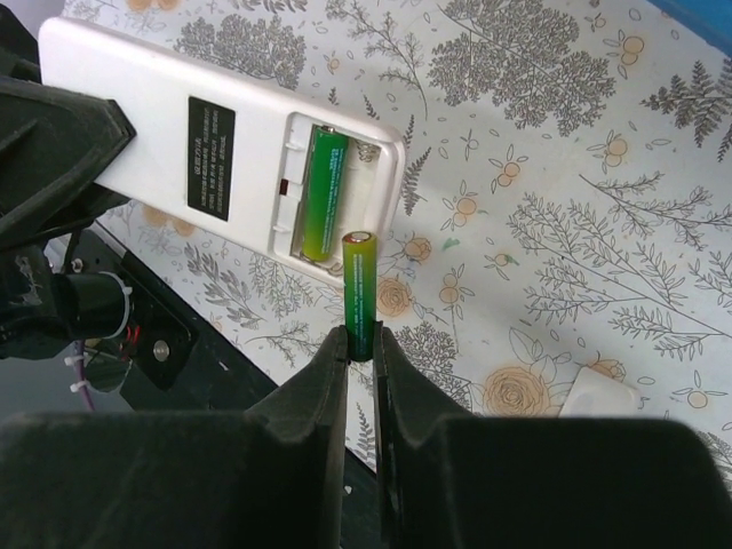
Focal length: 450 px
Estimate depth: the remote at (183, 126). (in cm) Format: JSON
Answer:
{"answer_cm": 14.1}
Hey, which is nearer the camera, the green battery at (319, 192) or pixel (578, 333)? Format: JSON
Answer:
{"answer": "green battery at (319, 192)"}
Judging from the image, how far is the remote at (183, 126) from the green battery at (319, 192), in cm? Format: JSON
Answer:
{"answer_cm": 4.9}
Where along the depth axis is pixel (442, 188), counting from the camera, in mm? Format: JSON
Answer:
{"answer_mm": 309}
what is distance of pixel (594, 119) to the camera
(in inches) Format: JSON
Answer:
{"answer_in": 10.6}
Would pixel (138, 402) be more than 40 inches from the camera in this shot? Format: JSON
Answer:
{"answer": false}
